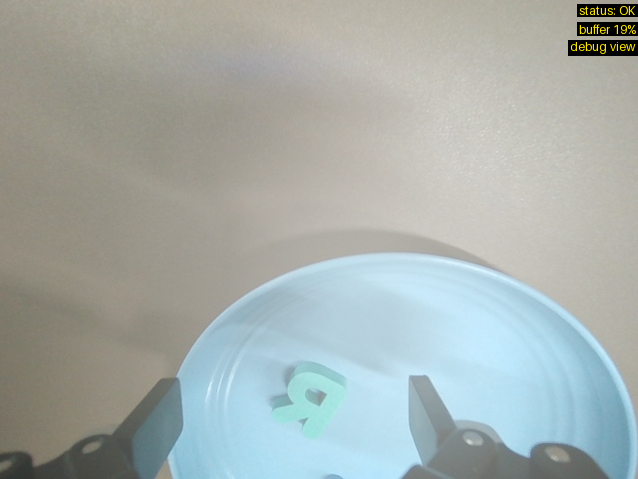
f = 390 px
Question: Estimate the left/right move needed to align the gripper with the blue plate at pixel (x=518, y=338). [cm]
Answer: right: 9.5

